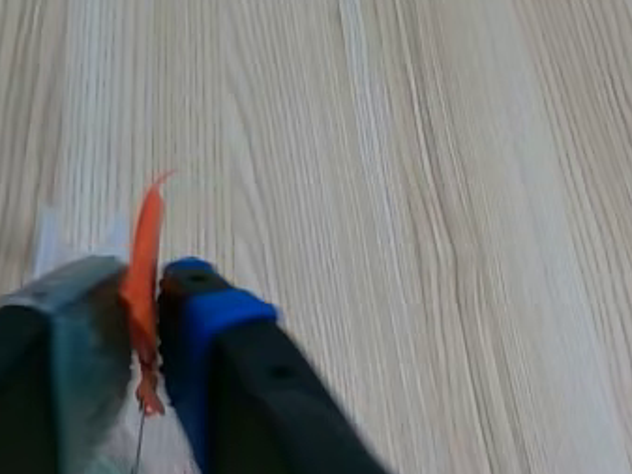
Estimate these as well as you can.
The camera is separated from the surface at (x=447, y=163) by 14.8 inches.
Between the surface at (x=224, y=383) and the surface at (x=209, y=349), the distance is 0.2 inches.
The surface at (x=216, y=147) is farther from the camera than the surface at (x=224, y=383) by 9.7 inches.
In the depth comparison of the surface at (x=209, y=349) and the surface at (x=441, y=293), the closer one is the surface at (x=209, y=349).
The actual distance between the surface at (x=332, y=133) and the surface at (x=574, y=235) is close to 5.1 inches.
